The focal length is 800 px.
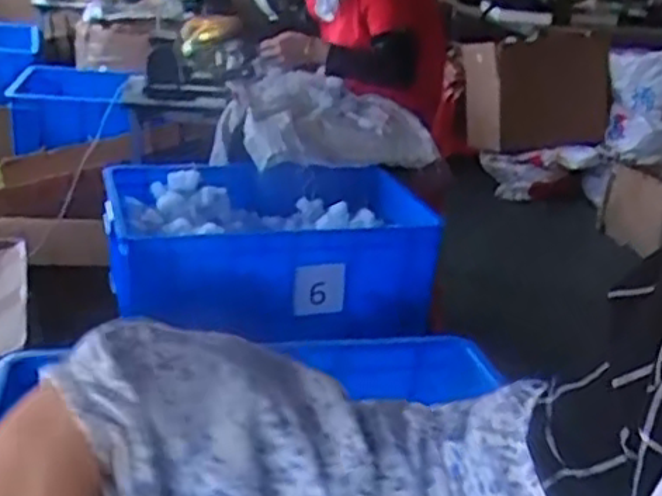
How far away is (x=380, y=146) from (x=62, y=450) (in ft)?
5.57

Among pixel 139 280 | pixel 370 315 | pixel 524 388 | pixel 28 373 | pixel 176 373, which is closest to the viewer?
pixel 176 373

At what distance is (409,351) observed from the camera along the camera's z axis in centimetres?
108.2

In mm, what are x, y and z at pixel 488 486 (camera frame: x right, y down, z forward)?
(65, 99, 335)

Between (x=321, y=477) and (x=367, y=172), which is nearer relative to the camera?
(x=321, y=477)

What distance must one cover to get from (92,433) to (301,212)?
148.1cm

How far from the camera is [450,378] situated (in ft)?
3.59

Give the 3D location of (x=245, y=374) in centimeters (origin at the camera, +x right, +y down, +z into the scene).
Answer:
(-3.6, 5.2, 33.3)

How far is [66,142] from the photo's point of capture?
6.750 ft

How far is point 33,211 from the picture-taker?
1899 mm

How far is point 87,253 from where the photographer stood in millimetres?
1988

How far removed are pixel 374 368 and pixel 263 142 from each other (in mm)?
866

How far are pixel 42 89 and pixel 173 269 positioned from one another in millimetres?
1041

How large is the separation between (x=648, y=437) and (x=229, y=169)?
145.7 centimetres

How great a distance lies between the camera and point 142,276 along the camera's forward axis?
1.36 metres

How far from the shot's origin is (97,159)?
1965mm

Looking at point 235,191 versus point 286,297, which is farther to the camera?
point 235,191

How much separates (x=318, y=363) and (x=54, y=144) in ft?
4.20

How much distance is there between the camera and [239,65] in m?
2.03

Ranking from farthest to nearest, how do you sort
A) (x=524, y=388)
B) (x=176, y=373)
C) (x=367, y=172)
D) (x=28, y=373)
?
(x=367, y=172) → (x=28, y=373) → (x=524, y=388) → (x=176, y=373)

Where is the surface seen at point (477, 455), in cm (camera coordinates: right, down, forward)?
(6.2, 8.8, 34.3)

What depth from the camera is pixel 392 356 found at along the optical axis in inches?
42.48

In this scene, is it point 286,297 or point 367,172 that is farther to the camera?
point 367,172
